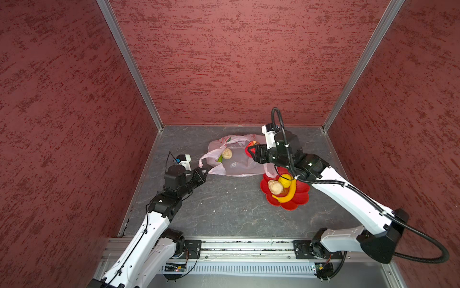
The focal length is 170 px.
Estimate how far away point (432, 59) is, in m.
0.595
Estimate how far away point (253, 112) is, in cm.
117.6
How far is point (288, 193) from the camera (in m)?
0.908
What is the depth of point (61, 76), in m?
0.556
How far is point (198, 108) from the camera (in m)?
1.150
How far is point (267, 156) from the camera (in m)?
0.625
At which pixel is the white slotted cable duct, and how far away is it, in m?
(308, 267), 0.723 m
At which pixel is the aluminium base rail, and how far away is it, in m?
(210, 249), 0.768 m
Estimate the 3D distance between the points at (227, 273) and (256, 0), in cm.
112.2
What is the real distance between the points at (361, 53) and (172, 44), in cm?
95.0
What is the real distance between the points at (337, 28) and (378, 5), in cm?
16.2
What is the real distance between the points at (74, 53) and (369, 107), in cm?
128.1
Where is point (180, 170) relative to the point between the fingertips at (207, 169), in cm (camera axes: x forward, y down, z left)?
-19.0, -2.6, 6.3
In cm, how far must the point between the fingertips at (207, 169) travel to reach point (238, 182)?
25.6
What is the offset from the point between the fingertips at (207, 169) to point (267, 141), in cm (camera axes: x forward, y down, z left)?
-14.9, -12.2, -24.1
